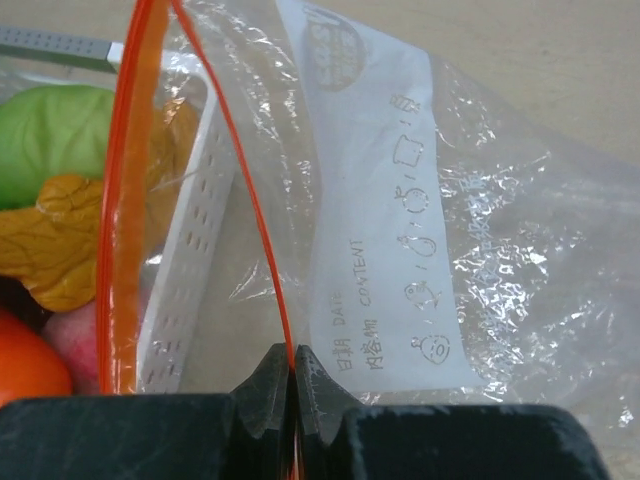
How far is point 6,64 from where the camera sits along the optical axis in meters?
0.249

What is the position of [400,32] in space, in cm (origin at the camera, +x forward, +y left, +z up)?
(30.5, -5.5, 14.4)

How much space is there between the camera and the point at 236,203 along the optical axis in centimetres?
28.8

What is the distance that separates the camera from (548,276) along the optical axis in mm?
267

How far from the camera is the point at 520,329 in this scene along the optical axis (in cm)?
26.3

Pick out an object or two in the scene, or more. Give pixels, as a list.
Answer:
- clear zip-top bag (487, 250)

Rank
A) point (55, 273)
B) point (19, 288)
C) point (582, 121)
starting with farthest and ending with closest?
point (582, 121), point (19, 288), point (55, 273)

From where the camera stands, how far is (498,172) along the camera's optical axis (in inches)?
10.89

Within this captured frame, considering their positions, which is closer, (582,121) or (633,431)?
(633,431)

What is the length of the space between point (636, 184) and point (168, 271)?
27.9 centimetres

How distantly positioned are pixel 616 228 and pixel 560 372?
9.3 centimetres

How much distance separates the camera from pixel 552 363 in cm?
25.8

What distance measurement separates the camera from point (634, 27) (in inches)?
11.60

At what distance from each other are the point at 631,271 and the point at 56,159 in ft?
1.055

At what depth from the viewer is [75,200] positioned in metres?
0.196

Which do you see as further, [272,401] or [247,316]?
[247,316]

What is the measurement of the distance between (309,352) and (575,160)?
237mm

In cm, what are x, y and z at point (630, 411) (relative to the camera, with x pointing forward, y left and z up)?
(25.1, -17.6, -9.7)
